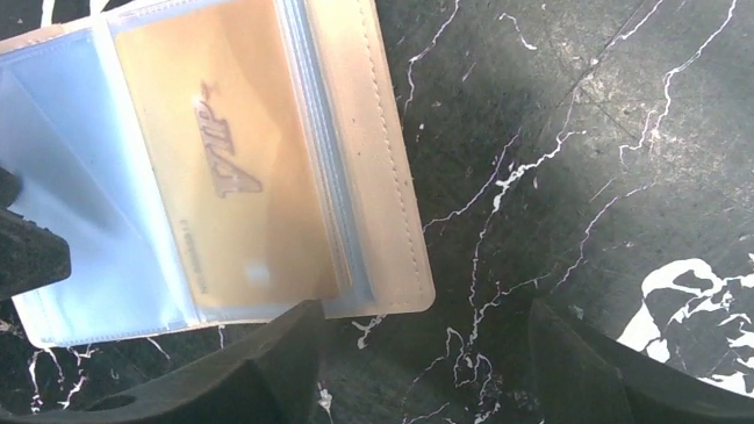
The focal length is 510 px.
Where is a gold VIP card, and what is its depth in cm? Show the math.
Location: (203, 59)
Endpoints: (192, 12), (270, 303)
Span in the image = √((270 − 192)² + (303 − 12)²) = 301 px
Real span ≈ 9.1 cm
Distance = focal length × real span ÷ span in the image = 510 × 9.1 ÷ 301 = 15.4 cm
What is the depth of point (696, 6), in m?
0.130
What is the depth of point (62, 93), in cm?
15.9
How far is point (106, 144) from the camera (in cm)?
15.8
